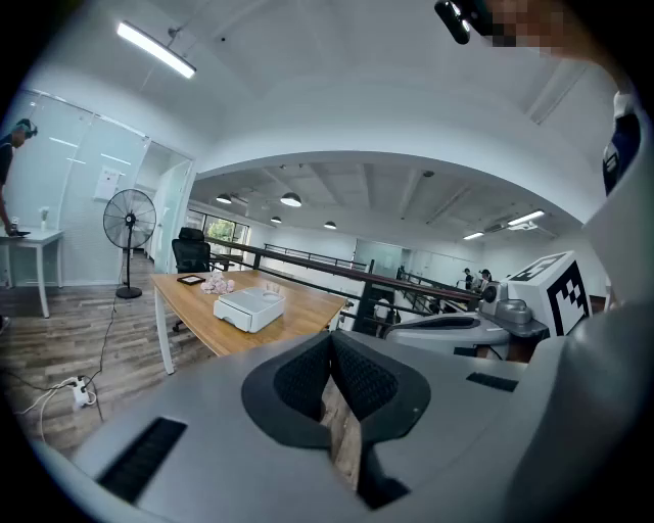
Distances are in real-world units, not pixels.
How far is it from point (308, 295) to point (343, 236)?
18.984 ft

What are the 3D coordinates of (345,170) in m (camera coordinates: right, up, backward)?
(0.518, 2.535, -4.032)

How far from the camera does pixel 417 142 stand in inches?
47.34

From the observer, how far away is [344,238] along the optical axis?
22.051ft

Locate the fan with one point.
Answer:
(130, 221)

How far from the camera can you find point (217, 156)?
221.1 centimetres

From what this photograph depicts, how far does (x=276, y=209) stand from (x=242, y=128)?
5057 millimetres

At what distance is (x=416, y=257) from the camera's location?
6116 millimetres

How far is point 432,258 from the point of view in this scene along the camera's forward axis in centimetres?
583.2

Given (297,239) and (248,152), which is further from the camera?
(297,239)

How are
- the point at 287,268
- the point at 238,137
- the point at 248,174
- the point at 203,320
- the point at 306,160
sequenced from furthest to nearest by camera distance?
the point at 287,268, the point at 248,174, the point at 238,137, the point at 306,160, the point at 203,320

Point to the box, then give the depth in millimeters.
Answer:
(249,306), 558 millimeters

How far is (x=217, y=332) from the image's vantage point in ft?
1.456

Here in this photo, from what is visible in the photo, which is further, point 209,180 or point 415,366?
point 209,180

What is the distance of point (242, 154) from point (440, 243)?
23.466 ft

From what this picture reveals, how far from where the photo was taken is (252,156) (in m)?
1.858

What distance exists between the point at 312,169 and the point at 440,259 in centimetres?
608.7

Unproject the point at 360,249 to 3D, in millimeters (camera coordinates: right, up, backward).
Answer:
(1436, 410, -6726)

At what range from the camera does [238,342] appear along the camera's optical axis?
0.439 m

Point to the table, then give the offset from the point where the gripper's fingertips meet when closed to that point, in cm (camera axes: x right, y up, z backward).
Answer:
[195, 297], offset (-64.9, -13.6, -49.7)
